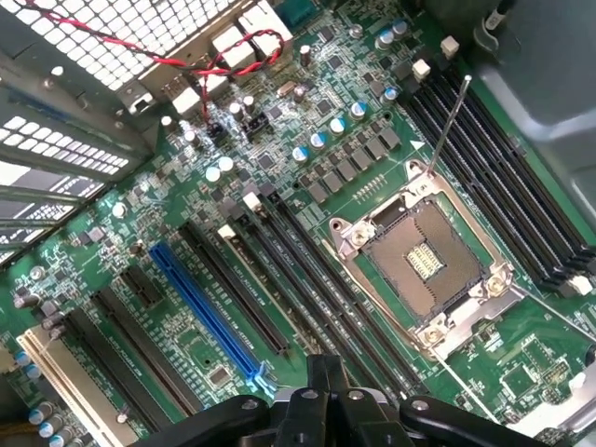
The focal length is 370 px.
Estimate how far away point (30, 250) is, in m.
0.211
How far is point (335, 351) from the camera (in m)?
0.212
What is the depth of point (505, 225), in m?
0.210
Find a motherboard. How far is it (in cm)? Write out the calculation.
Position in the image: (286, 230)
Edge pixels: (67, 224), (584, 221)
Span in the image = √((584 - 67)² + (224 - 221)²) = 517 px
Actual span ≈ 30.4 cm
Distance = focal length · actual span / span in the image = 370 · 30.4 / 517 = 21.8 cm
